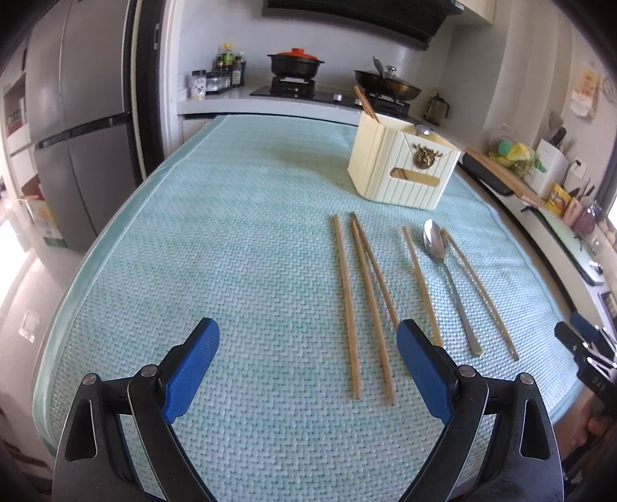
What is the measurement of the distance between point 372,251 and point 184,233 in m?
0.223

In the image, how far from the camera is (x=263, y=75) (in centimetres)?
98.5

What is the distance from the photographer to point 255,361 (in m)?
0.167

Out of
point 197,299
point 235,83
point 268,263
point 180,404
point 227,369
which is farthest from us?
point 235,83

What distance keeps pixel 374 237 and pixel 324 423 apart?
0.749 ft

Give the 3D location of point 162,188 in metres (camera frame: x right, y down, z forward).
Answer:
(-0.227, -0.106, 0.315)

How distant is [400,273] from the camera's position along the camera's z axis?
0.843 ft

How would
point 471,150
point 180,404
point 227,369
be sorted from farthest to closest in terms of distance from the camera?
1. point 471,150
2. point 227,369
3. point 180,404

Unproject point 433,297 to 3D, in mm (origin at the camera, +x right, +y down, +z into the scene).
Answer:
(141, 46, 236)

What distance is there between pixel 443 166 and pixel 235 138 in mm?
445

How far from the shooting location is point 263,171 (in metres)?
0.384

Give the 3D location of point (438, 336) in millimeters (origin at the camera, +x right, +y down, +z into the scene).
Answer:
(127, 77, 194)

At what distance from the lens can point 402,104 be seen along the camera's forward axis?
2.782 feet

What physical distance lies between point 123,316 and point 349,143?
60.9 cm

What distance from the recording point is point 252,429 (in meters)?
0.128

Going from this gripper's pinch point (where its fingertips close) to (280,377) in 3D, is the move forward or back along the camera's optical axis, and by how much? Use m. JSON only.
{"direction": "forward", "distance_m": 0.030}

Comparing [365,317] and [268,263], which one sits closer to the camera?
[365,317]

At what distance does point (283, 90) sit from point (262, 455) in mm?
1049

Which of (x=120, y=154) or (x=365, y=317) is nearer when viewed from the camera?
(x=365, y=317)

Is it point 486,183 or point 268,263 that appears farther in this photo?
point 486,183

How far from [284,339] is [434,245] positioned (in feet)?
0.754

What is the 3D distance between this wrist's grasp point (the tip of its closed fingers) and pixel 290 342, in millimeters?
65

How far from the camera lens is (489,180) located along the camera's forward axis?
0.537 m

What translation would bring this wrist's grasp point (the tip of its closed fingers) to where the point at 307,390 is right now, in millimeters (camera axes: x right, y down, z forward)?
(1, 64, 26)

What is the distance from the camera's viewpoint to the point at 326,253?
265 mm

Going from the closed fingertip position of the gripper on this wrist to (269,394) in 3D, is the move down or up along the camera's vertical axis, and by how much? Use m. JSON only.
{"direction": "down", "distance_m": 0.065}

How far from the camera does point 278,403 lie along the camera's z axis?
14.6 cm
